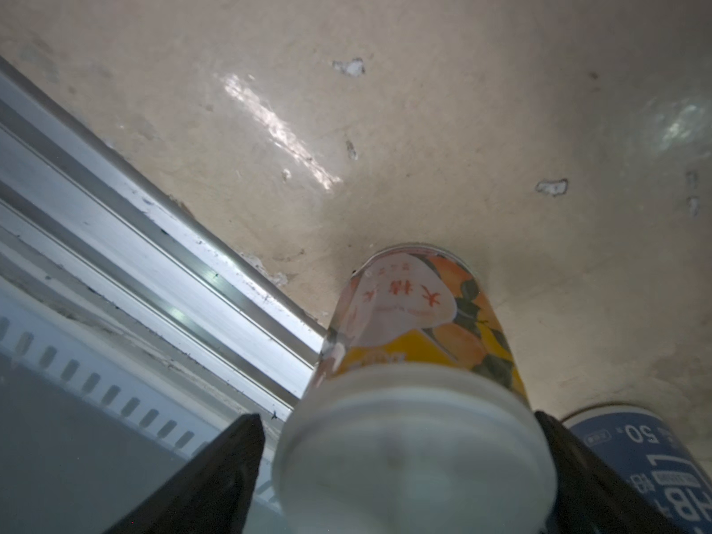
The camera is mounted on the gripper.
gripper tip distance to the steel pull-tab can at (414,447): 38 millimetres.
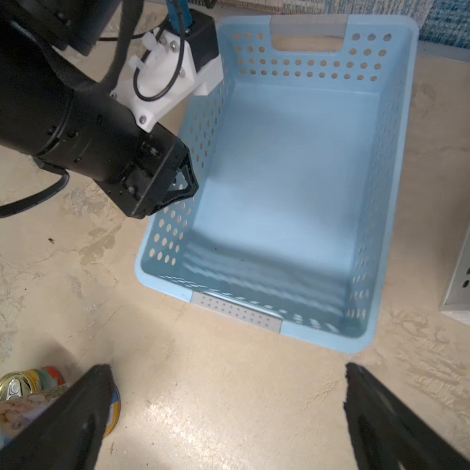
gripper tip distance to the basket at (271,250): 227 millimetres.
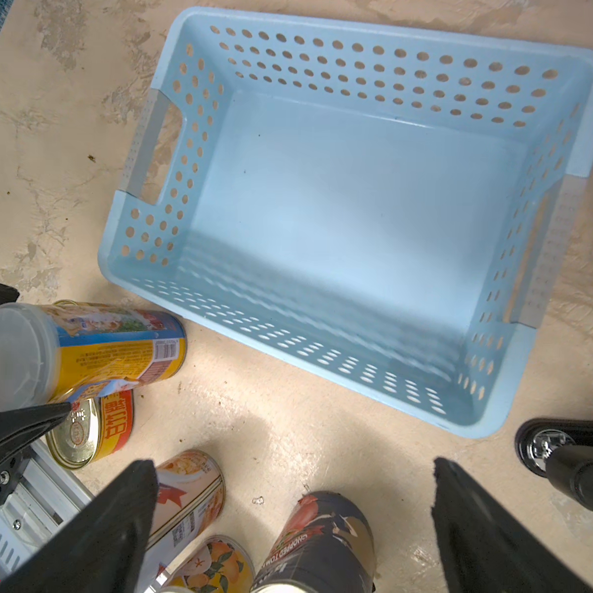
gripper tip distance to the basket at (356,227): 232 millimetres.
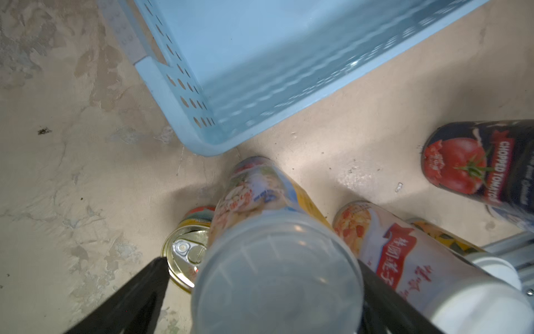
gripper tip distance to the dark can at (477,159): 217 millimetres.
